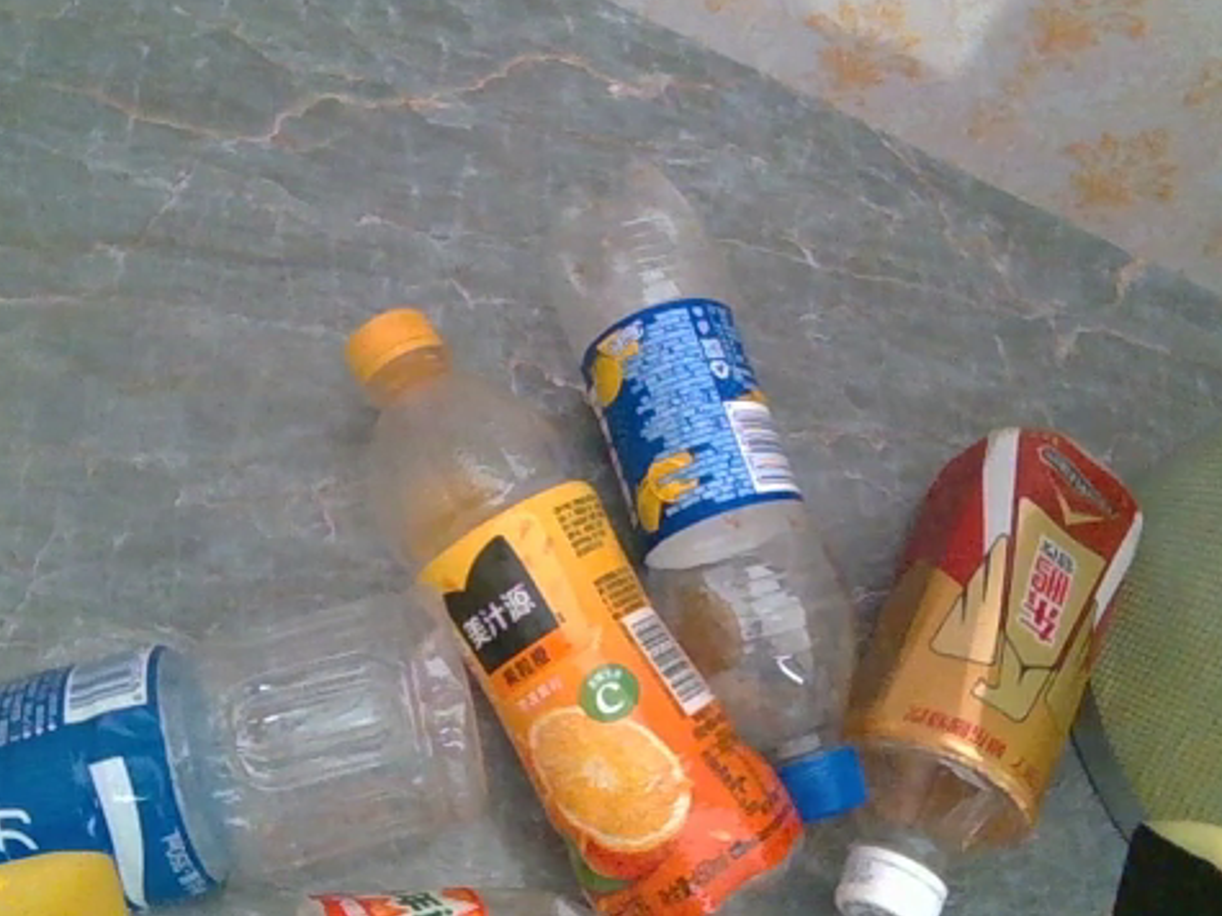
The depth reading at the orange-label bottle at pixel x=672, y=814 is twenty-seven centimetres.
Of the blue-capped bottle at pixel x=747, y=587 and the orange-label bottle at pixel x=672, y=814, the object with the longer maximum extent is the blue-capped bottle.
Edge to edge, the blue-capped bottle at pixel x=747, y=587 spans five centimetres.
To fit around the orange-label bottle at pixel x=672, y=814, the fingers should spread five centimetres.
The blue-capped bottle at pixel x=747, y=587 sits thirty-two centimetres from the camera.
